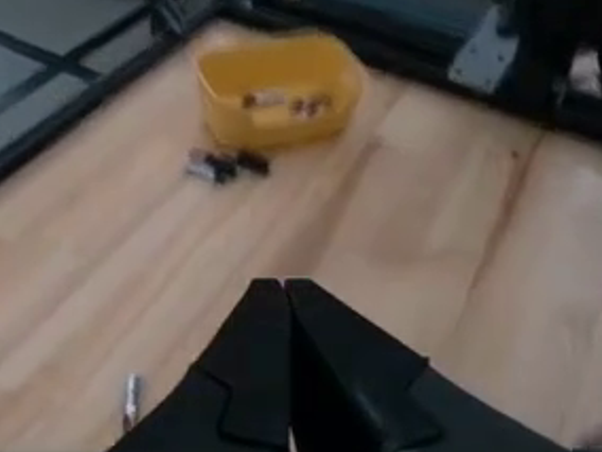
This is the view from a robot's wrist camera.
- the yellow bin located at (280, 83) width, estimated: 0.159m
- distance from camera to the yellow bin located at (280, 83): 0.715m
